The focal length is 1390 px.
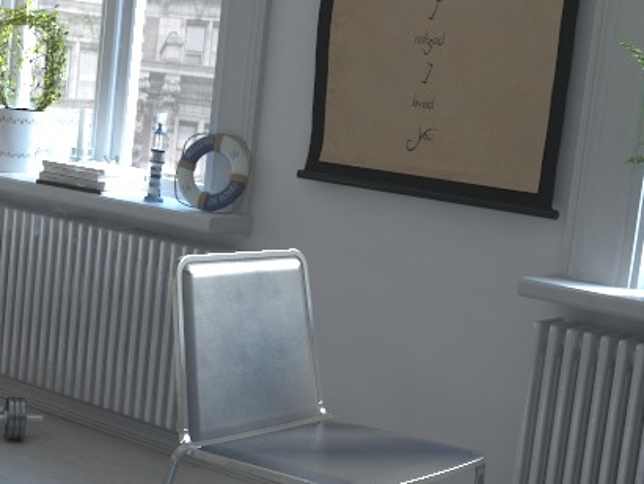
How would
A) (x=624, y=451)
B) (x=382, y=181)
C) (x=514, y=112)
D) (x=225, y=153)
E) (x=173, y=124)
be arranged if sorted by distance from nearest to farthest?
(x=624, y=451)
(x=514, y=112)
(x=382, y=181)
(x=225, y=153)
(x=173, y=124)

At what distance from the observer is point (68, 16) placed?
4.62 meters

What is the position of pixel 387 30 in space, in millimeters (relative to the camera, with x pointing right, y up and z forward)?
(168, 550, 3668)

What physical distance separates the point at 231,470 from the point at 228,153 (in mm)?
920

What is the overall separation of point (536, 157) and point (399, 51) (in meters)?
0.49

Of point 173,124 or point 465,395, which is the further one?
point 173,124

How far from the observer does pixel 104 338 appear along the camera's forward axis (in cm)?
419

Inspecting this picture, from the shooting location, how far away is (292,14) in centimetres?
390

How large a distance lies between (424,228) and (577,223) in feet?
1.46

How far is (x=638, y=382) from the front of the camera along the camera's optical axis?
3.17 meters

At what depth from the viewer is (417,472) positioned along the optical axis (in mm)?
2625

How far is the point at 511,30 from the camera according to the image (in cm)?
346

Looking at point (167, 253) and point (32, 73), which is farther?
point (32, 73)

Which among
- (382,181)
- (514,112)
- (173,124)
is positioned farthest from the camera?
(173,124)

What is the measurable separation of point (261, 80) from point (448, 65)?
634mm

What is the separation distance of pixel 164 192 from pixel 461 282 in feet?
3.72

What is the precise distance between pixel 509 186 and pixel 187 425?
117cm

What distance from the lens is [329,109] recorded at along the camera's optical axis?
150 inches

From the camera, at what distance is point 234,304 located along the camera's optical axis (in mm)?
2820

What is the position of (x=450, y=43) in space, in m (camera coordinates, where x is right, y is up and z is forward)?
(0.32, 0.50, 3.56)

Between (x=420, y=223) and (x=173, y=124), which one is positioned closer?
(x=420, y=223)

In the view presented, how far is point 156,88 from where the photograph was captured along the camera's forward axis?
4.39m

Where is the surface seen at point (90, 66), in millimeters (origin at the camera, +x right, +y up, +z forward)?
(-763, 576, 4561)
